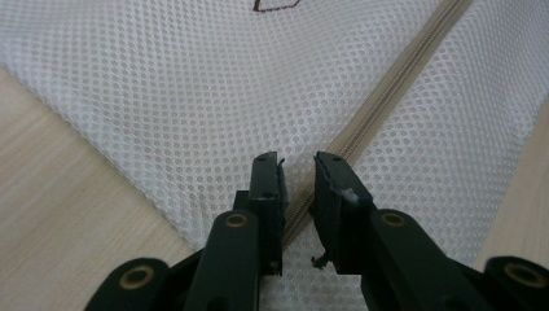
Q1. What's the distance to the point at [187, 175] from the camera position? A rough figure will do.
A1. Roughly 0.11 m

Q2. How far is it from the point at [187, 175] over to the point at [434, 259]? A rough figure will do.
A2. Roughly 0.08 m

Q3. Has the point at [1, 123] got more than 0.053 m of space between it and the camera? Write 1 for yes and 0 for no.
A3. 1

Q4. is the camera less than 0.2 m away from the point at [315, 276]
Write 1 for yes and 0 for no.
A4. 1

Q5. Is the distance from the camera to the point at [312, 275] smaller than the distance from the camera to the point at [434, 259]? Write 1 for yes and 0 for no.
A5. 0

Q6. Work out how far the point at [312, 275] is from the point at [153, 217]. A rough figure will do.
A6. Roughly 0.06 m

